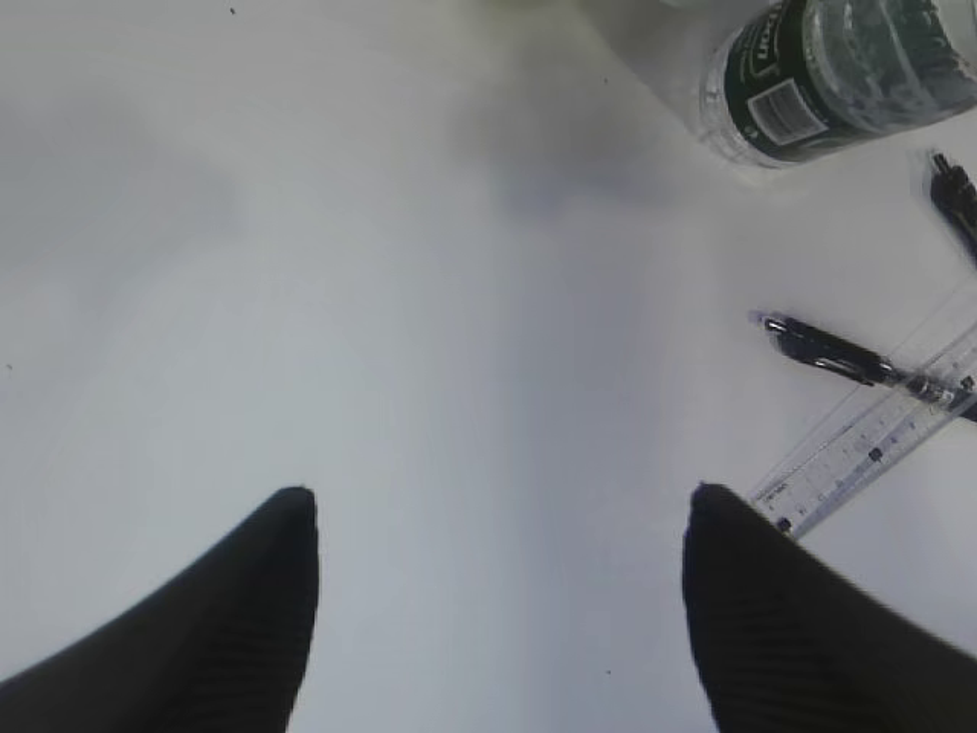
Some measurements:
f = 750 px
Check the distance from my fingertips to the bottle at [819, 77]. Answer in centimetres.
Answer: 19.1
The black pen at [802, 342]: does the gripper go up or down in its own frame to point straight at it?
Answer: down
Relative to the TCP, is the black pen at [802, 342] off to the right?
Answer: Yes.
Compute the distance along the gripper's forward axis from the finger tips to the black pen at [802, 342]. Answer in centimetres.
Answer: 20.3
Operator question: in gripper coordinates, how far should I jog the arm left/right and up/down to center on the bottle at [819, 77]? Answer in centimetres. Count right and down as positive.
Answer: (10.0, -6.5)
